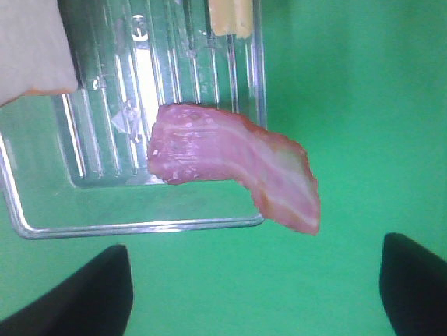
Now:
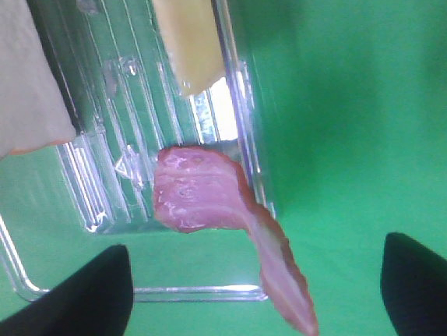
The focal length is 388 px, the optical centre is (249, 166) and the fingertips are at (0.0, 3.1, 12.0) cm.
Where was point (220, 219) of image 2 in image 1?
[210, 171]
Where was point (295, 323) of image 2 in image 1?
[297, 226]
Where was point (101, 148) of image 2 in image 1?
[100, 103]
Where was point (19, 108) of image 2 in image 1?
[38, 51]
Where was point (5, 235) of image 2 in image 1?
out of view
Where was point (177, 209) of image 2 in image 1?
[170, 161]
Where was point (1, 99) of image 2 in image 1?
[26, 39]
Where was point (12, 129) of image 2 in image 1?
[33, 70]
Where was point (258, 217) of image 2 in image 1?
[272, 144]
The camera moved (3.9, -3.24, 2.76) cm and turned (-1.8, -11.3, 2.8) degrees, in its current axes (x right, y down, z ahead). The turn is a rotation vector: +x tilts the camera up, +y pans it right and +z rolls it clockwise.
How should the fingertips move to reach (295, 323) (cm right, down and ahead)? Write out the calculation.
In image 1: (297, 226)
Lens distortion: small
Without the rotation = (297, 226) rotated by (1.8, 11.3, -2.8) degrees = (380, 212)
Shift in y = 212 - 323 = -111 px
Pixels from centre = 212 - 166 = 46 px
Depth = (focal length * move down - pixels from centre * move ahead) / shift = (388 * (-3.24) - 46 * 2.76) / (-111) = (-1257.12 - 126.96) / (-111) = -1384.08 / (-111) = 12.5 cm
Right of the camera = (x - centre x) * depth / focal length = (295 - 249) * 12.5 / 388 = 1.5 cm
Down from the camera = (y - centre y) * depth / focal length = (323 - 166) * 12.5 / 388 = 5.1 cm
Offset = (right, down, depth) - fingertips = (1.5, 5.1, 12.5) - (0.0, 3.1, 12.0) = (1.5, 2.0, 0.5) cm
Between the fingers? no
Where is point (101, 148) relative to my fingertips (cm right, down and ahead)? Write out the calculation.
In image 1: (100, 103)
Lens distortion: small
Without the rotation = (100, 103) rotated by (1.8, 11.3, -2.8) degrees = (179, 99)
Shift in x = 179 - 101 = 78 px
Pixels from centre = 179 - 249 = -70 px
Depth = (focal length * move right - pixels from centre * move ahead) / shift = (388 * 3.9 - (-70) * 2.76) / 78 = (1513.2 - (-193.2)) / 78 = 1706.4 / 78 = 21.9 cm
Right of the camera = (x - centre x) * depth / focal length = (101 - 249) * 21.9 / 388 = -8.4 cm
Down from the camera = (y - centre y) * depth / focal length = (148 - 166) * 21.9 / 388 = -1.0 cm
Offset = (right, down, depth) - fingertips = (-8.4, -1.0, 21.9) - (0.0, 3.1, 12.0) = (-8.4, -4.1, 9.9) cm
Between the fingers? no
